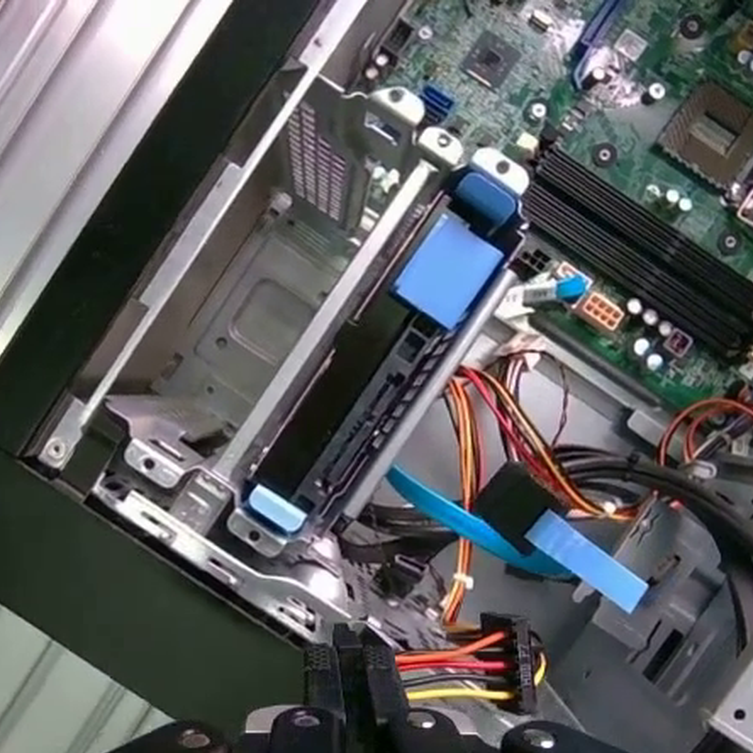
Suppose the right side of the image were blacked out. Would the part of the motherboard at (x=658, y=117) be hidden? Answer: yes
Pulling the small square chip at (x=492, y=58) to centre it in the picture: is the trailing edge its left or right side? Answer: right
